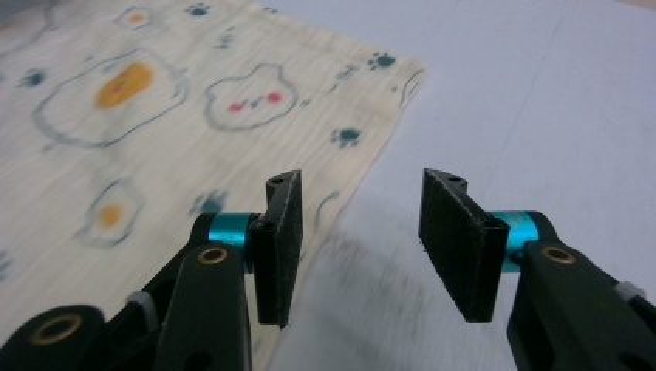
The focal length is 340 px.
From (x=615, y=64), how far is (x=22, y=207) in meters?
0.34

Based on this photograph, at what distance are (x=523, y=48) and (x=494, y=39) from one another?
2.0 cm

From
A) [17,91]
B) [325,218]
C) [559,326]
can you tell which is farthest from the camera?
[17,91]

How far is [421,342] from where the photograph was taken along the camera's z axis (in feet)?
0.40

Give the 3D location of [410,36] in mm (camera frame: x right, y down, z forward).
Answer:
(57, -103, 231)

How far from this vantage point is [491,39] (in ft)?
0.75

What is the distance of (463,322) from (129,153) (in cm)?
17.5

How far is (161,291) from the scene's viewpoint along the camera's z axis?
0.217 feet

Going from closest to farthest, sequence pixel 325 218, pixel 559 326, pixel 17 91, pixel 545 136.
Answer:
pixel 559 326
pixel 325 218
pixel 545 136
pixel 17 91

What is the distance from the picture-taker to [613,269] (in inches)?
5.41

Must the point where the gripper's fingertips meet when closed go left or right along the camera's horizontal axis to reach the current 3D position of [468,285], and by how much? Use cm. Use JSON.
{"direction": "right", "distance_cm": 2.2}

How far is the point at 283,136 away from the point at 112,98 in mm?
109

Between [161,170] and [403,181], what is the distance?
0.12 m

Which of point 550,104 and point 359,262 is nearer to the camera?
point 359,262

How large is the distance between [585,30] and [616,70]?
44mm

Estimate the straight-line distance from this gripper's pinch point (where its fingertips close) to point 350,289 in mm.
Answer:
41

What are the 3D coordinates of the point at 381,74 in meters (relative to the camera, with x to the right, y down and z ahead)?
(0.033, -0.068, 0.208)

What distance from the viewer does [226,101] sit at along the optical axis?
0.20 m

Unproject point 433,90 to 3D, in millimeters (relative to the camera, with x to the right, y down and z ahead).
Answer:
(63, -56, 200)

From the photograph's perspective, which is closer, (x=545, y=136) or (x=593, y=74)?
(x=545, y=136)

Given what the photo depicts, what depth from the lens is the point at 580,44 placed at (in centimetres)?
22.5

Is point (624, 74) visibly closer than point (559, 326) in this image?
No

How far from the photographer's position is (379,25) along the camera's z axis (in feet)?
0.79

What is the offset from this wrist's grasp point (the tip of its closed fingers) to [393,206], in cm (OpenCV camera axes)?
(2.2, 0.3, 4.2)

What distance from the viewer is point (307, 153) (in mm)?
173

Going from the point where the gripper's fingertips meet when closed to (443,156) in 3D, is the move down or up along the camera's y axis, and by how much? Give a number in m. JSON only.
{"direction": "up", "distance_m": 0.021}

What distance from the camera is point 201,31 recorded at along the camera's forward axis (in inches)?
9.32
